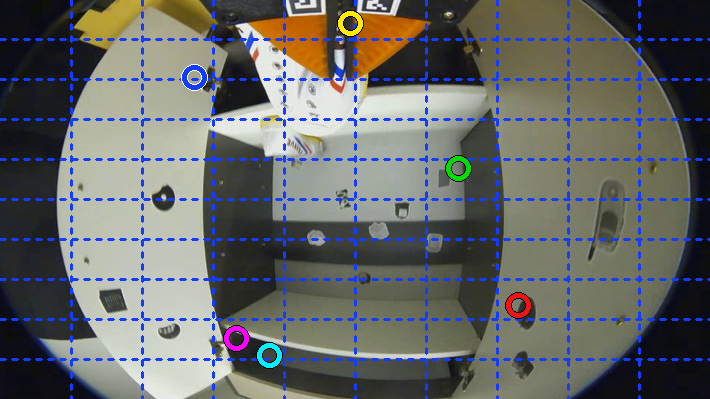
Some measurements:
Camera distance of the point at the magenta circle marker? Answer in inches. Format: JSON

{"answer_in": 15}

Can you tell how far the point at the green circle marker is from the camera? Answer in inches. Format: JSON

{"answer_in": 19}

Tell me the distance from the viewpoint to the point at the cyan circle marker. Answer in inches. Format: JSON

{"answer_in": 18}

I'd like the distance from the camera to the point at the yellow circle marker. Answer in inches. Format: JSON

{"answer_in": 3}

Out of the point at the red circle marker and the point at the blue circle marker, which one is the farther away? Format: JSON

{"answer": "point at the blue circle marker"}

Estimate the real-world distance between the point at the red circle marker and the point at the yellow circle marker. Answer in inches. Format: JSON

{"answer_in": 12}

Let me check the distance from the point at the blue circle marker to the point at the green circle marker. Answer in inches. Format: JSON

{"answer_in": 22}

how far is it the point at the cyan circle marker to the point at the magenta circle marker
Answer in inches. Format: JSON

{"answer_in": 5}

